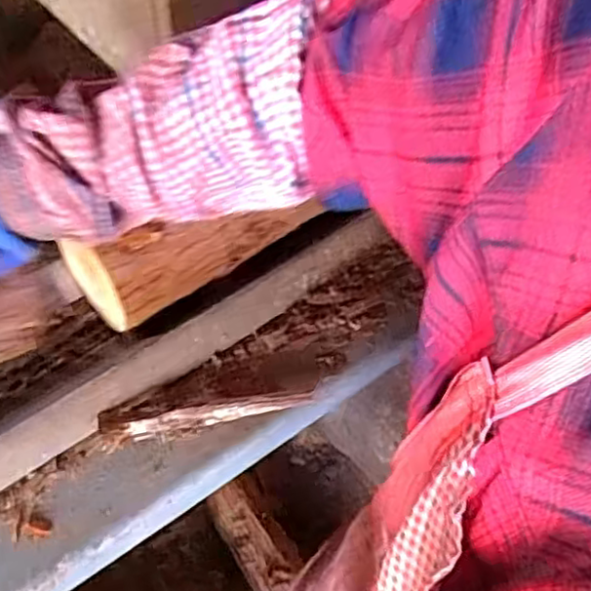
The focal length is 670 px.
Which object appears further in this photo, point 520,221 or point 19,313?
point 19,313

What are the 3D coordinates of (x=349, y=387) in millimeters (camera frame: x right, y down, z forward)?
(46, 81, 589)

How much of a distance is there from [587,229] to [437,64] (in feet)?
0.35

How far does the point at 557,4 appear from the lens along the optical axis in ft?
0.84

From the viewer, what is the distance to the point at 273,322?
0.60 m

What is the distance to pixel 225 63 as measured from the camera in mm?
384

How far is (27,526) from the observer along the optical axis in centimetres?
46.5

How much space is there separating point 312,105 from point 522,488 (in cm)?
22.0

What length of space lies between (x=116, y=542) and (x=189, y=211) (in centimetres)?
24.9

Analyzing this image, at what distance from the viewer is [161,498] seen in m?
0.49

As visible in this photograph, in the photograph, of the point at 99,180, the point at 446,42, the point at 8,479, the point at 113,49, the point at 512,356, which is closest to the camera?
the point at 512,356

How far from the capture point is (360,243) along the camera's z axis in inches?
25.32

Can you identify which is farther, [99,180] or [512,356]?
[99,180]

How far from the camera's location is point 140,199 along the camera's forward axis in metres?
0.41

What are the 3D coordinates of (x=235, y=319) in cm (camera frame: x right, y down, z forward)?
(-5.3, 2.2, 58.7)

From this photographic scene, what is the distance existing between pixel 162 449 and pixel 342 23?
12.62 inches

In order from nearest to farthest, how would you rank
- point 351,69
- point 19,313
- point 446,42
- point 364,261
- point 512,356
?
point 512,356, point 446,42, point 351,69, point 19,313, point 364,261

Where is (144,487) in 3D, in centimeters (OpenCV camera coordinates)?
(-11.7, 14.9, 49.9)

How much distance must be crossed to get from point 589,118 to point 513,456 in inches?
4.35

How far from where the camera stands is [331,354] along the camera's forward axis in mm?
582

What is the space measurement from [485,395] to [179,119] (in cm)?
23.2

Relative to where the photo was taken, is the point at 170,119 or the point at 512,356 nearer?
the point at 512,356

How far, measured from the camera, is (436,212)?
31.6 centimetres
